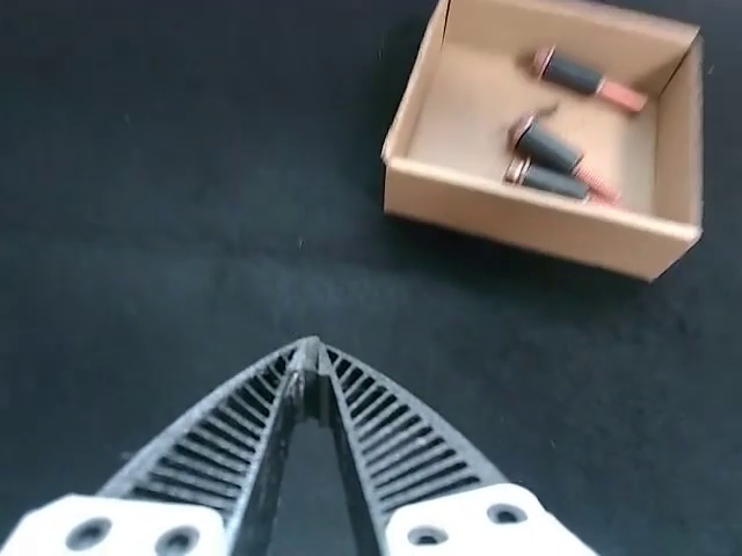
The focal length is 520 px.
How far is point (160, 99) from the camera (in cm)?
32.8
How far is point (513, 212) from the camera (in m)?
0.262
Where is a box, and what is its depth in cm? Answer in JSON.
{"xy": [522, 221], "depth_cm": 26.6}
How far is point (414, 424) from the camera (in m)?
0.099
